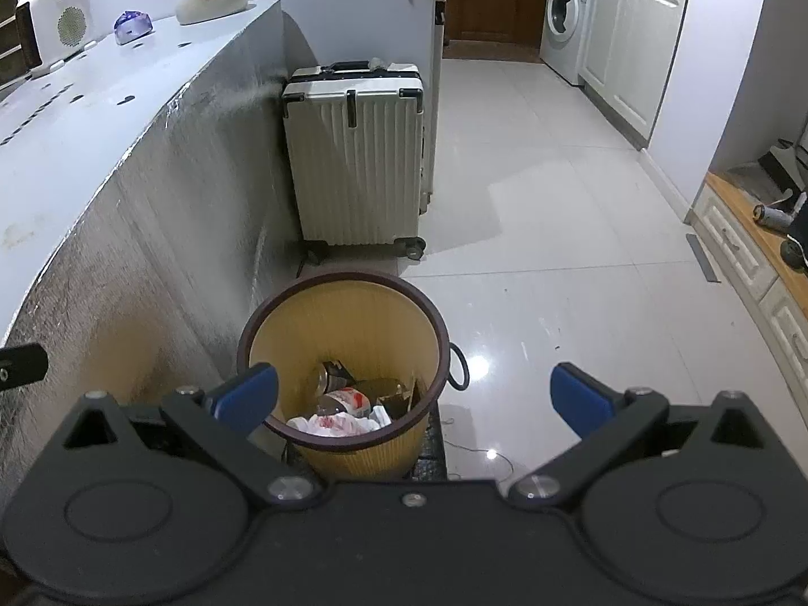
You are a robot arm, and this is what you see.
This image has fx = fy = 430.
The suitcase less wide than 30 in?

yes

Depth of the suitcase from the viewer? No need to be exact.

roughly 38 in

